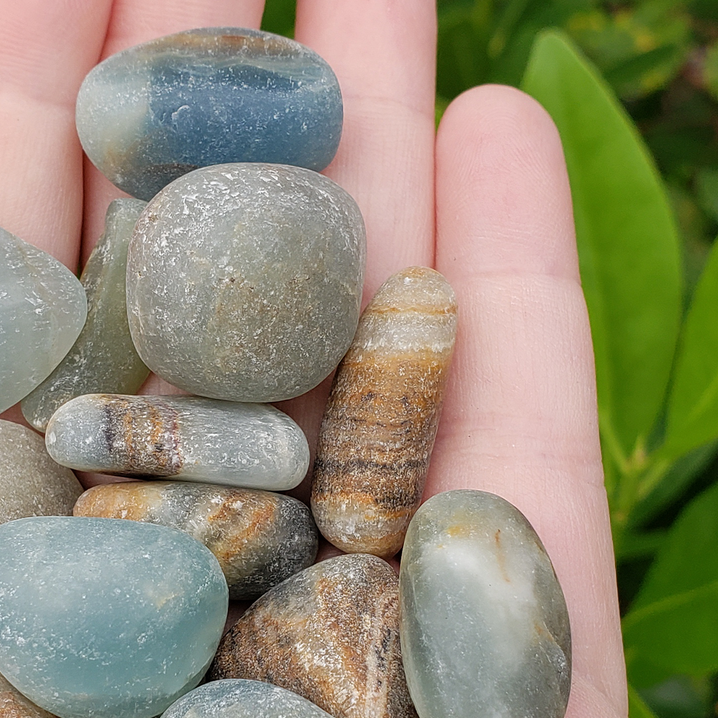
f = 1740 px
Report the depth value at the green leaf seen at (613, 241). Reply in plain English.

The camera is 212 millimetres from the green leaf seen at (613, 241).

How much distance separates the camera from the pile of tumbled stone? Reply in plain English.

166 millimetres.

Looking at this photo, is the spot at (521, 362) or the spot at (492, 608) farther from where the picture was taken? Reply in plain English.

Farther: the spot at (521, 362)

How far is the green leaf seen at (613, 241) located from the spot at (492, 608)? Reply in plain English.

Best guess: 71 millimetres.

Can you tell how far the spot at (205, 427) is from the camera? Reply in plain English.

Maybe 177 millimetres.

